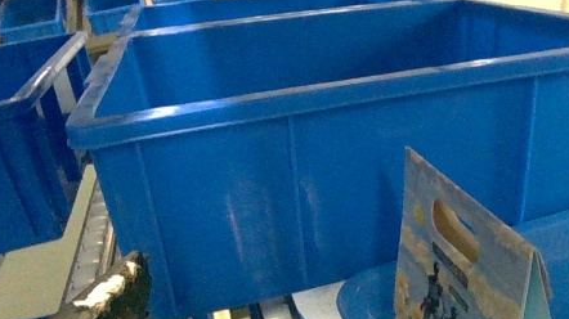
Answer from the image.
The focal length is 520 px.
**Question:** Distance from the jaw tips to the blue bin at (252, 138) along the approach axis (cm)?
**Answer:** 22.3 centimeters

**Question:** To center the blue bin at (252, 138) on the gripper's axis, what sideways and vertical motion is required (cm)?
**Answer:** 5.5 centimeters left; 9.8 centimeters down

